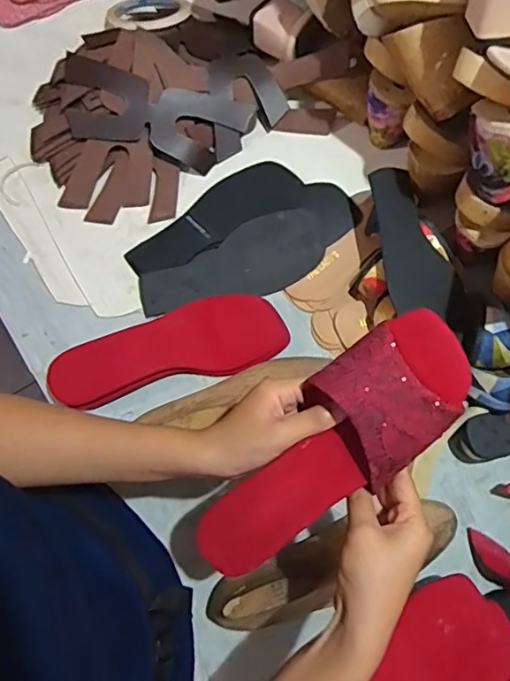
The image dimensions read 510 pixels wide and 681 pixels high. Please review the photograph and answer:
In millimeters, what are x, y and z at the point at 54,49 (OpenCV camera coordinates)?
(-234, -340, 671)

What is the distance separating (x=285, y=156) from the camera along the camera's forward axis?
2.148 feet

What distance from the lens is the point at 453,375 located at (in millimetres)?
378

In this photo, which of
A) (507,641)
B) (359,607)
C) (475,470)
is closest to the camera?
(359,607)

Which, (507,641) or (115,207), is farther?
(115,207)

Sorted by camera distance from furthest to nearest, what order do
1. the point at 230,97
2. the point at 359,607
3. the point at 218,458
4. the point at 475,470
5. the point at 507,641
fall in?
the point at 230,97, the point at 475,470, the point at 507,641, the point at 218,458, the point at 359,607

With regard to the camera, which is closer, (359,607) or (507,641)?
(359,607)

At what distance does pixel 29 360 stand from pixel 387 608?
0.43 meters

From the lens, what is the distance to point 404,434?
38.5cm

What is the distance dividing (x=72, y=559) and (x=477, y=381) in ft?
1.31

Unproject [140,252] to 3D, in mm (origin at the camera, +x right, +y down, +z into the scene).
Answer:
(-127, -97, 627)

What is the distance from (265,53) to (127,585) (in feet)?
1.97

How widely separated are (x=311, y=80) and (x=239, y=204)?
0.541 feet

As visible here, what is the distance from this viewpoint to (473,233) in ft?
1.82

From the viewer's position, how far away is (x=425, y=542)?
14.56 inches

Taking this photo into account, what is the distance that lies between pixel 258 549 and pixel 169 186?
0.42 metres

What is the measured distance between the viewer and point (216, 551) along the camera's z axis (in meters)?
0.42

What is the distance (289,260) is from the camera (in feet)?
2.04

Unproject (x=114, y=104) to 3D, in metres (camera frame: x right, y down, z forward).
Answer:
(-0.155, -0.259, 0.630)

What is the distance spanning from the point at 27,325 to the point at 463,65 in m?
0.48

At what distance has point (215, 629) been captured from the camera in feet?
1.75

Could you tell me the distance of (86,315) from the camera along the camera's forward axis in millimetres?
608

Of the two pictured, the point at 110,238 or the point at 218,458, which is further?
the point at 110,238
